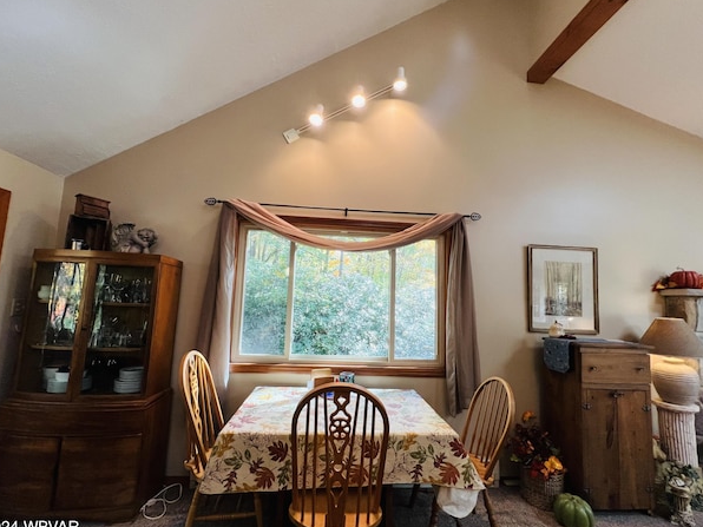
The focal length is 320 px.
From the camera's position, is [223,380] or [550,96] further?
[550,96]

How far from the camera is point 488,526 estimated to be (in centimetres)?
191

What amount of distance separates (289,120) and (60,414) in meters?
2.52

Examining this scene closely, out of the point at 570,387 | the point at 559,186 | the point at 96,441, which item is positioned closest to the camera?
the point at 96,441

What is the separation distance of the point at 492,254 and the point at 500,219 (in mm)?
300

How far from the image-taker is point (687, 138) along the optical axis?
287 centimetres

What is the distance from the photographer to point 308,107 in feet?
8.77

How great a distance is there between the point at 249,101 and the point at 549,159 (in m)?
2.58

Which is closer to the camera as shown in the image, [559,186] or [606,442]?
[606,442]

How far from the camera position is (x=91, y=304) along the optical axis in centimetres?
199

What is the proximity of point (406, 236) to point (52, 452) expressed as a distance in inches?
102

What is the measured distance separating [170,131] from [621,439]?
394cm

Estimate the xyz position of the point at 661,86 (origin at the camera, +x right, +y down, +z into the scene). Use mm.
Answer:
(2454, -1402, 2593)

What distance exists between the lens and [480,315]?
2.57m

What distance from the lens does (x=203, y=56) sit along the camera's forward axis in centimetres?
217

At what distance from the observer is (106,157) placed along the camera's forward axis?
96.6 inches

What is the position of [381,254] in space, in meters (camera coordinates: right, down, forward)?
(0.24, -0.08, 2.62)

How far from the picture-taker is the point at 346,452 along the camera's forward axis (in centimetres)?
149

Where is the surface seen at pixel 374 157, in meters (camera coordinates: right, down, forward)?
(0.19, -0.88, 2.68)

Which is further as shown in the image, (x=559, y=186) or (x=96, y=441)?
(x=559, y=186)

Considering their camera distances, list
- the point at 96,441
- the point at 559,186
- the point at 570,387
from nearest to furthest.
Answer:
the point at 96,441 < the point at 570,387 < the point at 559,186

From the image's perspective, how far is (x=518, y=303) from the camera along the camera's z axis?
103 inches

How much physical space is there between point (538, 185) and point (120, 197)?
11.1 feet
